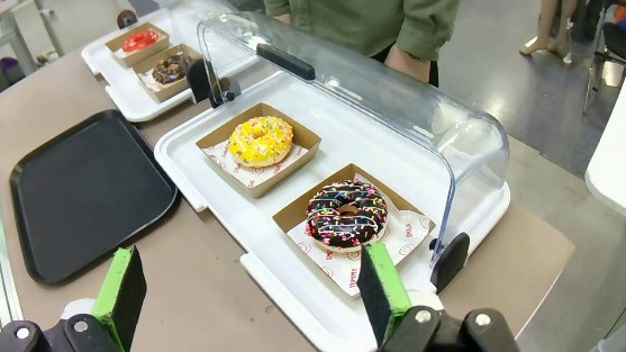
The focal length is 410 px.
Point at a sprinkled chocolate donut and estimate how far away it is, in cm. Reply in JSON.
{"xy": [347, 213], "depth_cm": 44.0}
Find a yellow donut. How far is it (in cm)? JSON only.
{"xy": [260, 141], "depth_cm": 56.8}
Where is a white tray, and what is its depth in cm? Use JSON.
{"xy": [333, 319], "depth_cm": 37.4}
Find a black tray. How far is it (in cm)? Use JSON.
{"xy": [90, 188], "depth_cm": 60.8}
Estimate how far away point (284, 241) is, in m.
0.470
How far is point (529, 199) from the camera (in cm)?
130.1
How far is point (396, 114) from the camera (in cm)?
35.1
